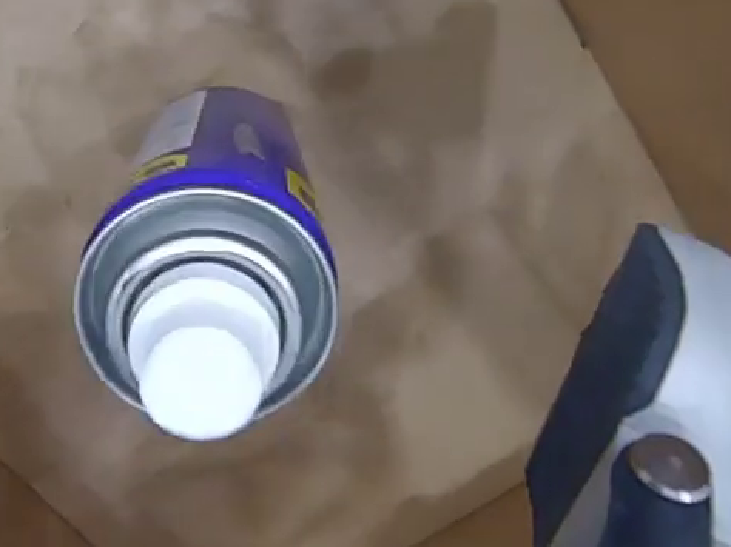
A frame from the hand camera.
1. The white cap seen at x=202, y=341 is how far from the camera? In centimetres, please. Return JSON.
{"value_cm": 10.5}
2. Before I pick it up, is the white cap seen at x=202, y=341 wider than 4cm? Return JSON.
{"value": false}
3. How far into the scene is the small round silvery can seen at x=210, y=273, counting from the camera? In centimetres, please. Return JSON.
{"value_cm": 11.1}
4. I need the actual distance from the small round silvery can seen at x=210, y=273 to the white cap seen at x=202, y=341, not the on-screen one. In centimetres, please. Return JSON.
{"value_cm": 1.1}
